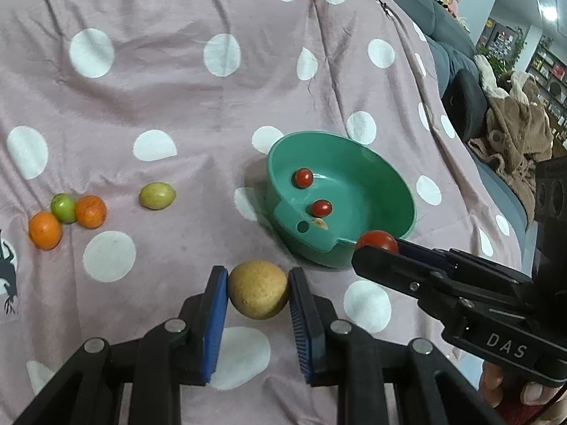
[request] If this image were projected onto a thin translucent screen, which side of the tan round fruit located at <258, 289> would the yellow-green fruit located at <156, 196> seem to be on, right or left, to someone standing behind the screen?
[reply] Right.
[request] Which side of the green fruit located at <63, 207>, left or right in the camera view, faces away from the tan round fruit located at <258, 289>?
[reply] Left.
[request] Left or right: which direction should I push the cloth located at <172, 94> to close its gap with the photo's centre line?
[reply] Right.
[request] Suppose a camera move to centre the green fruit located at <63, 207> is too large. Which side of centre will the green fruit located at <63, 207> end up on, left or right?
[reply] Right.
